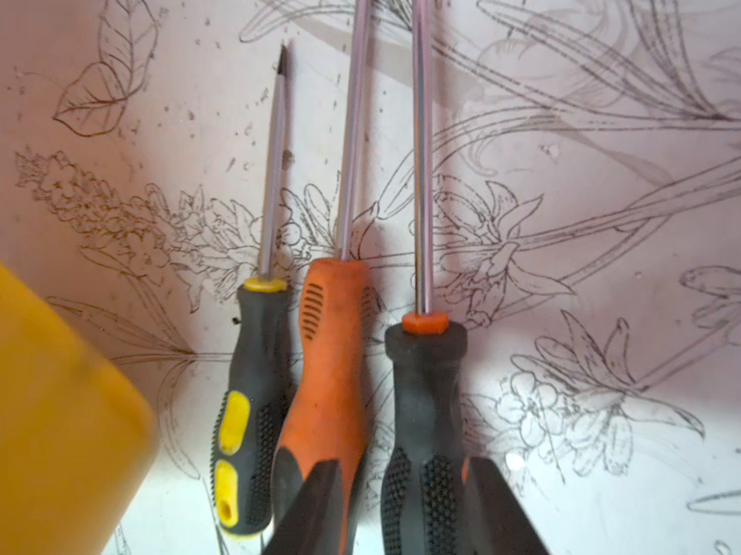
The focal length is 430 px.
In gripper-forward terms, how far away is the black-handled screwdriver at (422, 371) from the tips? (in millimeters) 29mm.
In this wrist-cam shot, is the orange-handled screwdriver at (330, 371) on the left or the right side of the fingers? Left.
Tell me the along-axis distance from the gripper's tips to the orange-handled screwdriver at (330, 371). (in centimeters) 3.7cm.
